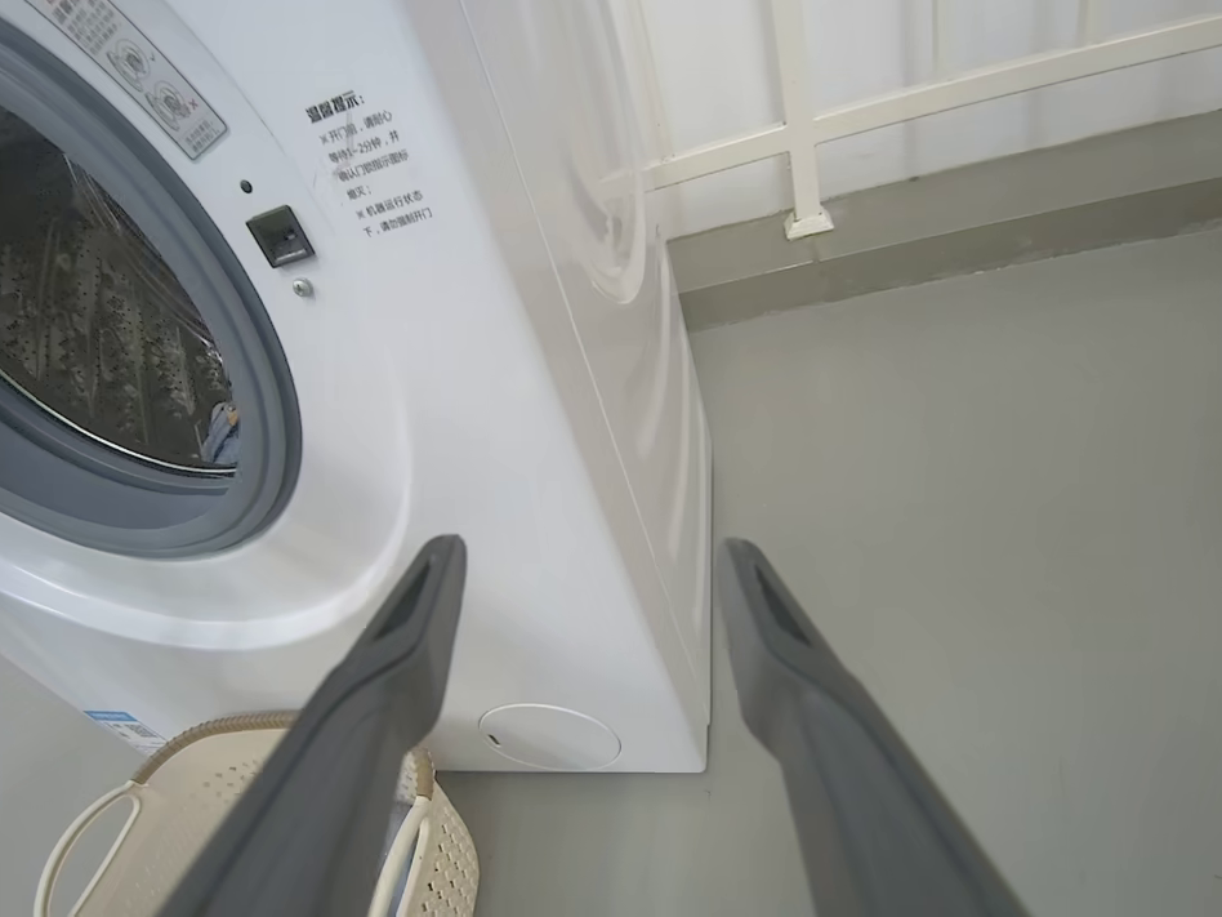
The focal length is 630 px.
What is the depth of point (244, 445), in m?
0.332
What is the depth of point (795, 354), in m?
0.859
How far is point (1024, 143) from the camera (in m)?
0.924
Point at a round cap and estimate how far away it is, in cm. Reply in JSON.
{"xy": [547, 735], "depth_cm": 45.0}
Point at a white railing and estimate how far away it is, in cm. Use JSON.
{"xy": [804, 129], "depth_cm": 88.1}
